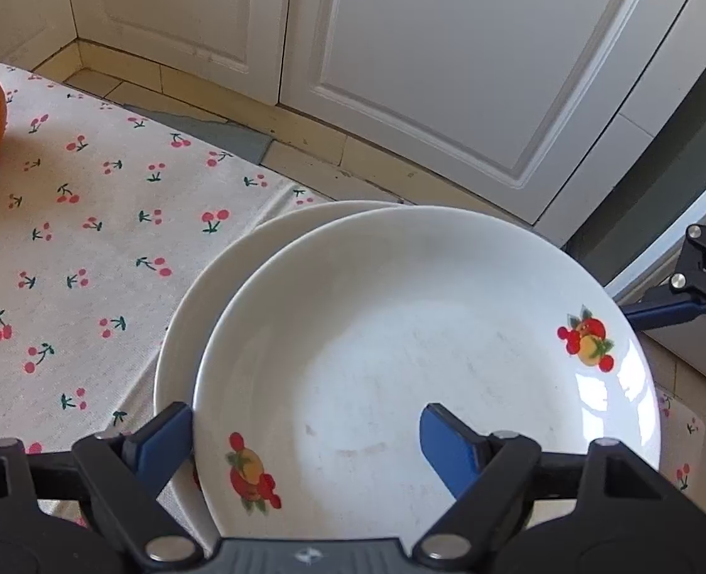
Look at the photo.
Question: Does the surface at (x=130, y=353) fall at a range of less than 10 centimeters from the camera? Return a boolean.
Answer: false

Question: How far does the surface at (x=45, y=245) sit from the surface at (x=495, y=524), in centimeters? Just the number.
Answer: 23.7

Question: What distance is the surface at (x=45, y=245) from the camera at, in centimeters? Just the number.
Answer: 20.5

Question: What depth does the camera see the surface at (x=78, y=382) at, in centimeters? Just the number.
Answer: 17.6

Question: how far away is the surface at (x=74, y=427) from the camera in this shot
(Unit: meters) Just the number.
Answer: 0.166

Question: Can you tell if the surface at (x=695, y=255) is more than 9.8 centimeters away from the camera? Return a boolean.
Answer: true

